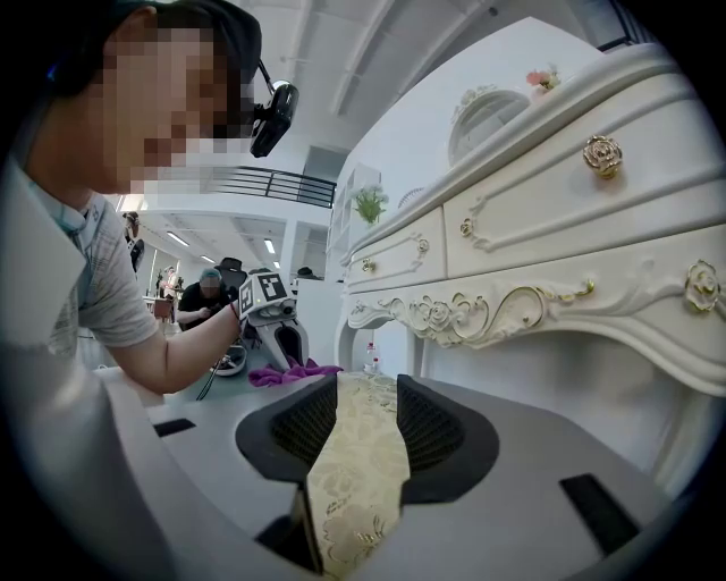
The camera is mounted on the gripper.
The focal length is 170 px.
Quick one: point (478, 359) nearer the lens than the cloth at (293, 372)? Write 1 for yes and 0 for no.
0
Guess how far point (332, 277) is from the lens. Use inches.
roughly 79.3 inches
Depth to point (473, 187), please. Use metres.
roughly 0.182 metres
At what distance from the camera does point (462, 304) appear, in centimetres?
roughly 18.7 centimetres
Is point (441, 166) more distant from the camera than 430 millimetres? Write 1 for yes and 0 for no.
1
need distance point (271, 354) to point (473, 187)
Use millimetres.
roughly 392 millimetres
